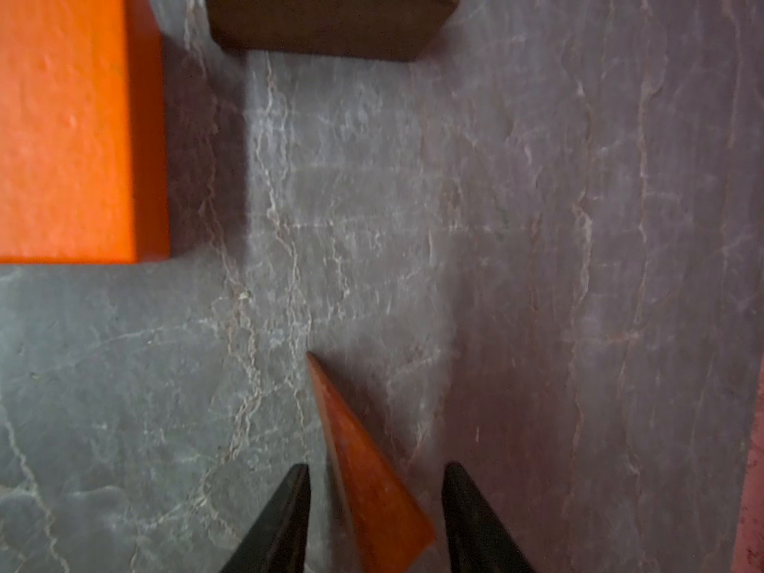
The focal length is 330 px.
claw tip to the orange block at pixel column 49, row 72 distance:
11 centimetres
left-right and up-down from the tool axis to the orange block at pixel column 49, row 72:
6 centimetres left; 9 centimetres up
